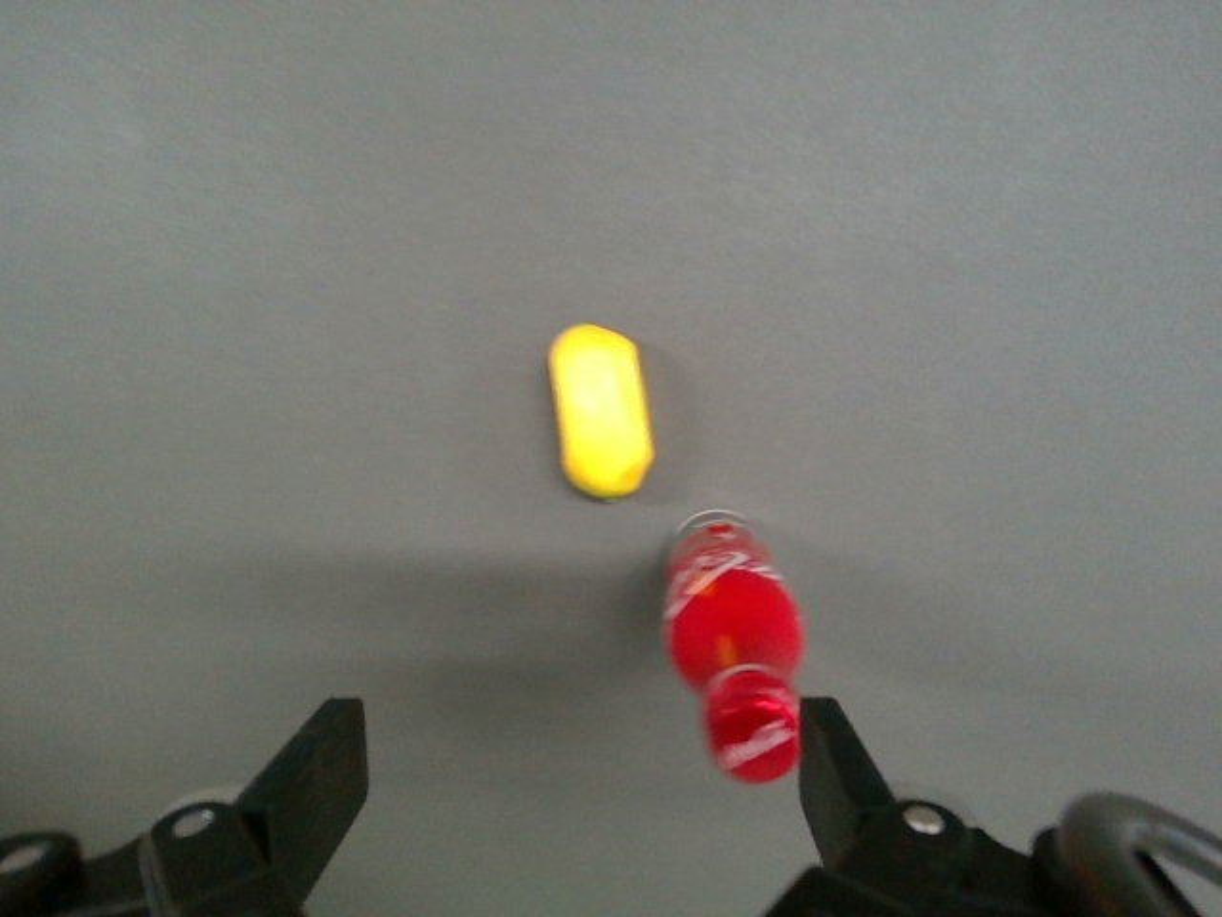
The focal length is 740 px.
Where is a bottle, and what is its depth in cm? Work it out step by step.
Pixel: (732, 621)
Edges: (678, 670), (800, 620)
Size in pixels = √((800 − 678)² + (670 − 620)²) = 132 px
Actual size ≈ 4.4 cm
Depth = focal length × actual size / size in pixels = 740 × 4.4 / 132 = 24.7 cm
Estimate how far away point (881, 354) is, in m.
0.36
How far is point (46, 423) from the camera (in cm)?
37.8
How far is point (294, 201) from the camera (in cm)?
35.8
